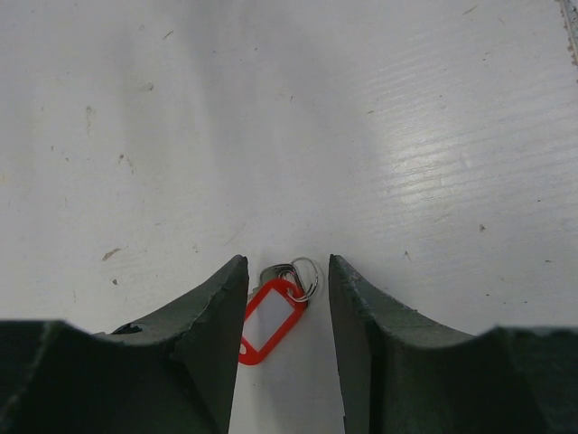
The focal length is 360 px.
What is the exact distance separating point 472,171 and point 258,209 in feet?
0.303

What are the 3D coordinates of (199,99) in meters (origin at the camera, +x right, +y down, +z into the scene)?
(-0.047, -0.063, 0.183)

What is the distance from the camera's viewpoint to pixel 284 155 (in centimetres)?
16.4

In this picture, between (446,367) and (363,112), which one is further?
(363,112)

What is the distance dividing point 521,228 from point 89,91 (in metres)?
0.240

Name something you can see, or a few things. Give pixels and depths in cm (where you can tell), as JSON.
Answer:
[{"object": "red tag", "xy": [266, 324], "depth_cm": 16.6}, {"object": "little split rings", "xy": [302, 274]}]

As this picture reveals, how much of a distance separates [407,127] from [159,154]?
12.9 centimetres

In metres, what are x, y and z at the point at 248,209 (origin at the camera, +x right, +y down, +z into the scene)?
(-0.020, -0.005, 0.171)

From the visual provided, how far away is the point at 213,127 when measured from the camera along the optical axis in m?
0.180

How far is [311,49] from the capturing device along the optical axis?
16.0 cm

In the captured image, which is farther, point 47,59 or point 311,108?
point 47,59

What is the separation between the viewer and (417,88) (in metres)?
0.142

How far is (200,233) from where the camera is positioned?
0.597 ft

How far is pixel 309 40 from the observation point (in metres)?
0.160

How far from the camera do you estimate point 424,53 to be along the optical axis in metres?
0.141

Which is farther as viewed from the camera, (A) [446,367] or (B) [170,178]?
(B) [170,178]

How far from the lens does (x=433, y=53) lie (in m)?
0.140

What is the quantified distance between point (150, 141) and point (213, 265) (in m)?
0.079
